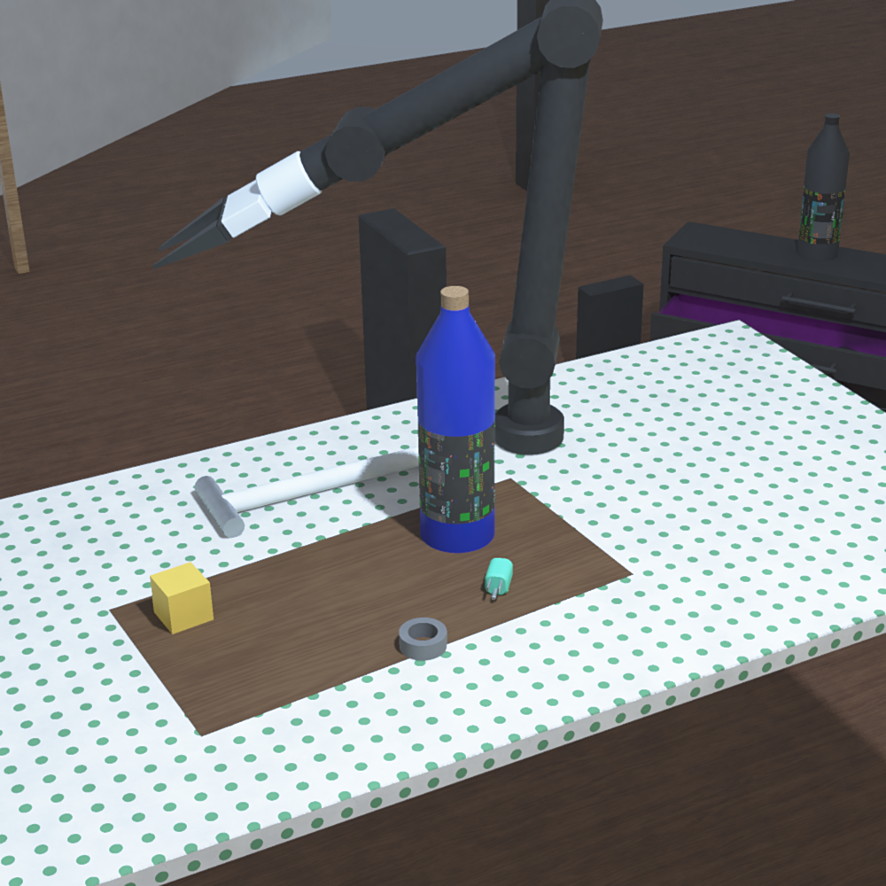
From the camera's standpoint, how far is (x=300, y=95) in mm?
6118

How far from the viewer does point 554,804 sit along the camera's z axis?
2.651 m

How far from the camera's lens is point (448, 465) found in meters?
1.788

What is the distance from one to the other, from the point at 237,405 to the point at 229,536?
6.740 ft

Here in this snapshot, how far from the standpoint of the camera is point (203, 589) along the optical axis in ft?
5.618

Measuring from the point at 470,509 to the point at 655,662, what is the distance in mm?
291

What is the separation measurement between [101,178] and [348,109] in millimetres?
1068

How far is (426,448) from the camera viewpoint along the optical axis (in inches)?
70.65

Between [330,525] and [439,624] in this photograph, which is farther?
[330,525]

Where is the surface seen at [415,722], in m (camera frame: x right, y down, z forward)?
(-0.028, 0.278, 1.581)

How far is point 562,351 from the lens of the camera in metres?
4.142

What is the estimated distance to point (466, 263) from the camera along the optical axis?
15.282 feet

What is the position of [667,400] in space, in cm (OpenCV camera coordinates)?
(30.6, -5.9, 216.8)

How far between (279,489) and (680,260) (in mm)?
1803

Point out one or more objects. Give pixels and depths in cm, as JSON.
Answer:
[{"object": "cube", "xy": [182, 597], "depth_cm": 170.1}]

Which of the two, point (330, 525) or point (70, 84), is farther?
point (70, 84)

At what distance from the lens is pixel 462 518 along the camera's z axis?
71.72 inches

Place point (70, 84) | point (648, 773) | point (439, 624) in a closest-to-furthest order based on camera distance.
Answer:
point (439, 624) → point (648, 773) → point (70, 84)
